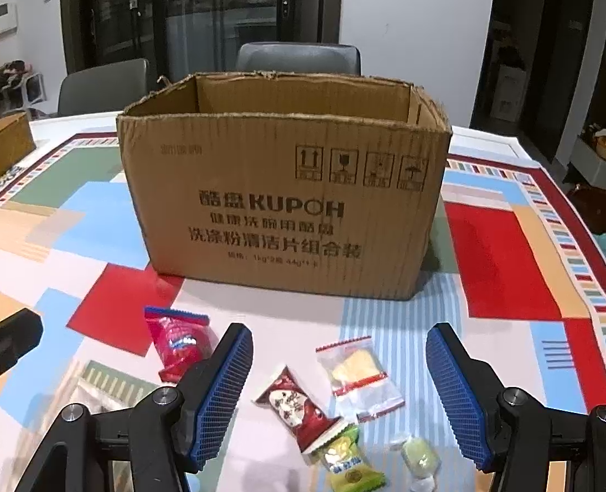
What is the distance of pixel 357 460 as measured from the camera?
0.555ft

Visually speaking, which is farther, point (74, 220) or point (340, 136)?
point (74, 220)

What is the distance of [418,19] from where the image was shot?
1052 millimetres

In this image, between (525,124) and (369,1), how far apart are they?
258.8 cm

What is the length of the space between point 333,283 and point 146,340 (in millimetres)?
161

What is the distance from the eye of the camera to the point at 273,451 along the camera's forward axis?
0.188 m

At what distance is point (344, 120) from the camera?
18.6 centimetres

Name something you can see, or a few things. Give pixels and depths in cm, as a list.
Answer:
- dark red wrapped sweet (295, 408): 19.3 cm
- open cardboard box (290, 187): 21.9 cm
- pink-red packet (180, 343): 21.2 cm
- small pale green candy (419, 455): 17.1 cm
- green packet (350, 467): 16.7 cm
- counter (500, 275): 29.8 cm

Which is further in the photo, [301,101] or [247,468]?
[301,101]

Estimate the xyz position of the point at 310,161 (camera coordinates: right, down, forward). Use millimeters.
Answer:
(4, -52, 205)

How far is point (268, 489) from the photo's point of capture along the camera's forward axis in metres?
0.168

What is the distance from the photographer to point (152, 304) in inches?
11.01

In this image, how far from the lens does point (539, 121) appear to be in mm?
2428

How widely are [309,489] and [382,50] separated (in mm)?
1398

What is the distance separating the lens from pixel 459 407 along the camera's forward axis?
0.263 ft

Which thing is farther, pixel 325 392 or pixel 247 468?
pixel 325 392

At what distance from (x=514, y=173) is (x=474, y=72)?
37.26 inches

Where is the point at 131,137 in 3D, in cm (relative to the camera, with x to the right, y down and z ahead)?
(-12.4, -7.5, 21.3)
